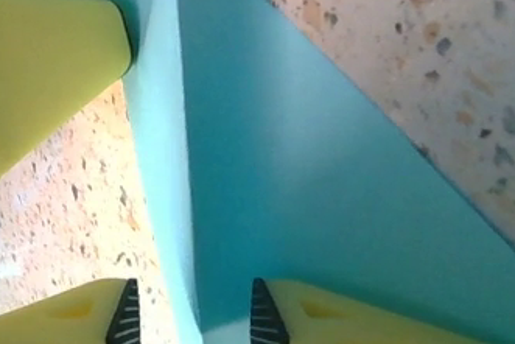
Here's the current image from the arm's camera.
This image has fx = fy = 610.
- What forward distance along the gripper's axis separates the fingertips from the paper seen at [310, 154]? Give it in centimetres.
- about 0.8 cm
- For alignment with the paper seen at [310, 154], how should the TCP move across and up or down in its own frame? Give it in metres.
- right by 0.017 m / up by 0.023 m
